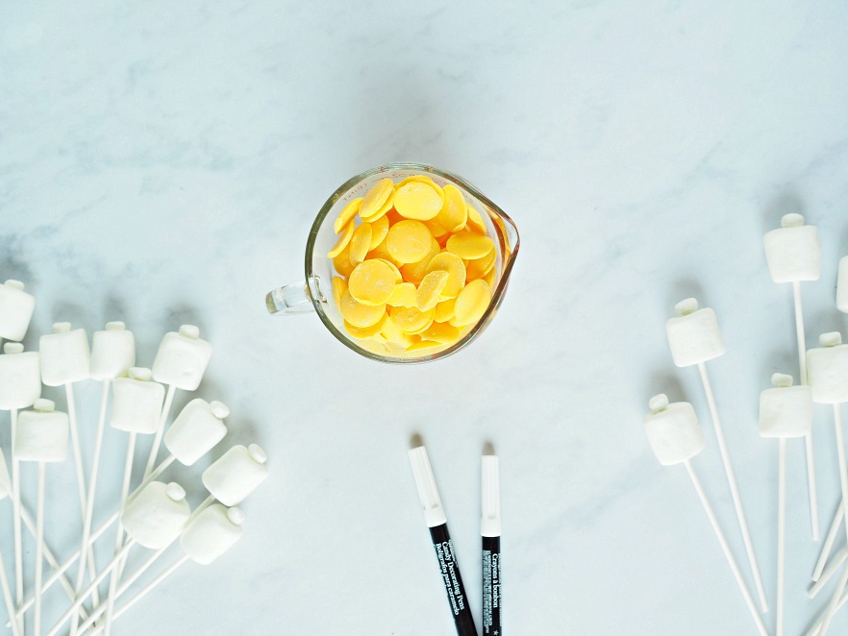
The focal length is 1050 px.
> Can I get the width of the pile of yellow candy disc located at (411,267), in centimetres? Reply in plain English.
The breadth of the pile of yellow candy disc located at (411,267) is about 7.9 centimetres.
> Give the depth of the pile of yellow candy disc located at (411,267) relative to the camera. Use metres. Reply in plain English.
In camera coordinates, the pile of yellow candy disc located at (411,267) has a depth of 0.466 metres.
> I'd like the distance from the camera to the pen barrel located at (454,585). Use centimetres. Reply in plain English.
Looking through the camera, the pen barrel located at (454,585) is about 53.8 centimetres away.
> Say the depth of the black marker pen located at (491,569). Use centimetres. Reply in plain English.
The black marker pen located at (491,569) appears at a camera distance of 53.6 centimetres.
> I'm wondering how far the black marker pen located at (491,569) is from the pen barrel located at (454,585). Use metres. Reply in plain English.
A string stretched from the pen barrel located at (454,585) to the black marker pen located at (491,569) would measure 0.021 metres.
